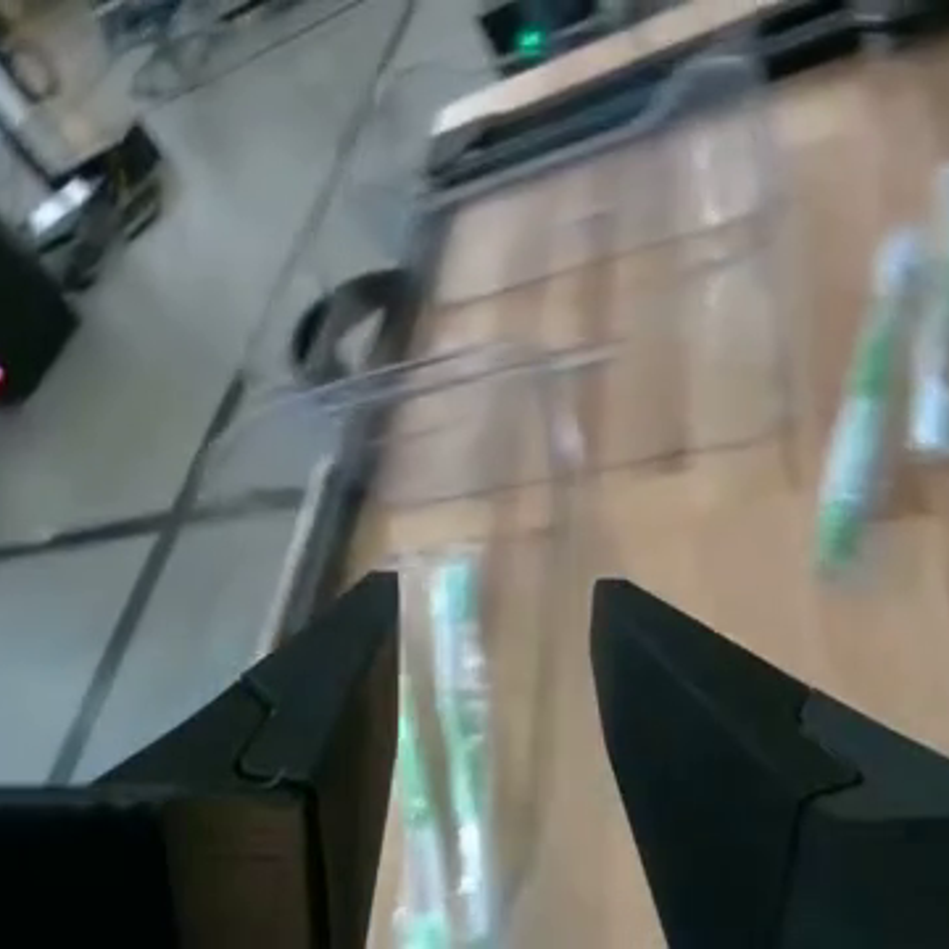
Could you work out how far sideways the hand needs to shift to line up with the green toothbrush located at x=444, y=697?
0.3cm left
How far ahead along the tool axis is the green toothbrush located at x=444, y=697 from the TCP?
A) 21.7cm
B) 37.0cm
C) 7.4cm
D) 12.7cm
A
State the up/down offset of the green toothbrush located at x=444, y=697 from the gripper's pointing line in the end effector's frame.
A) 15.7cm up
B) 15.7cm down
B
